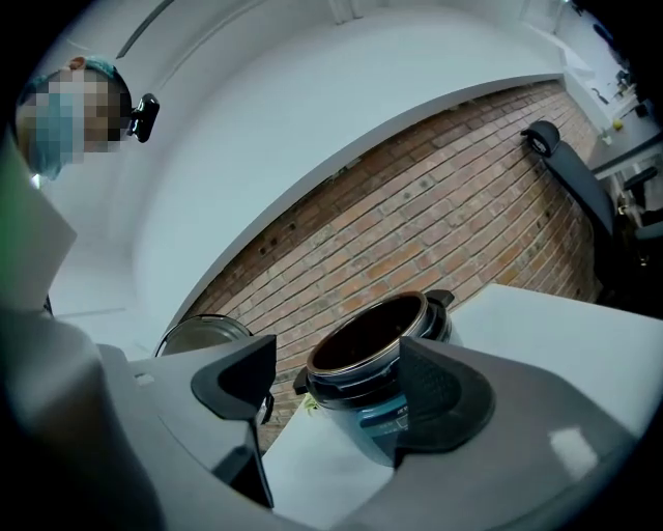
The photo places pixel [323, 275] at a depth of 61.5 cm.
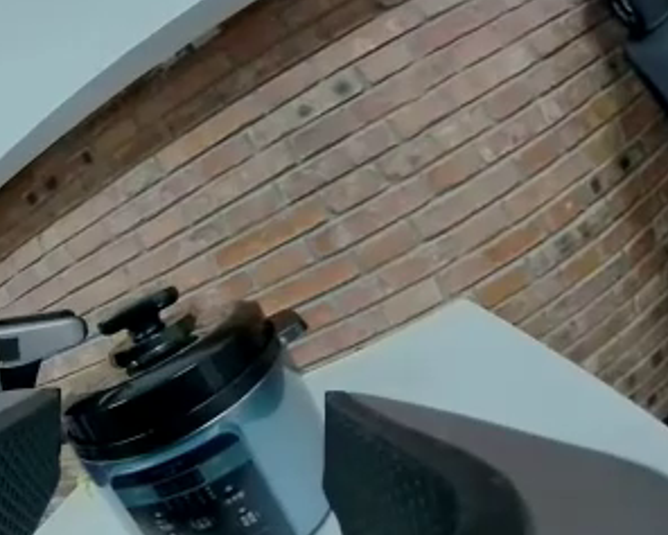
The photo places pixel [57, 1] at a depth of 38.6 cm.
